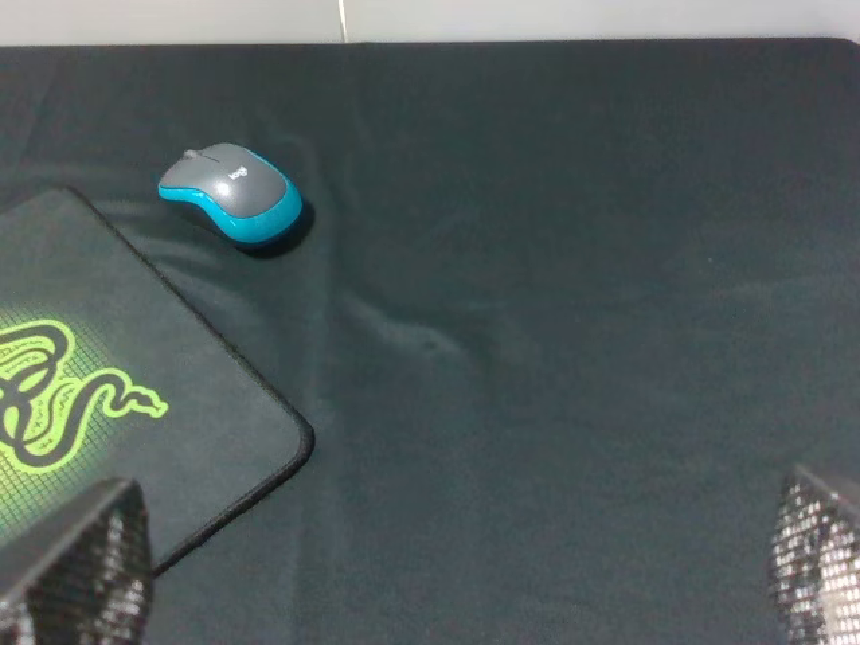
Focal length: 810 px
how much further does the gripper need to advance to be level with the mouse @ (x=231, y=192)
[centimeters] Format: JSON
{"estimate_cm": 36.0}
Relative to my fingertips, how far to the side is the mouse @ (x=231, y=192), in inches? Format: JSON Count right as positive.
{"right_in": -4.5}
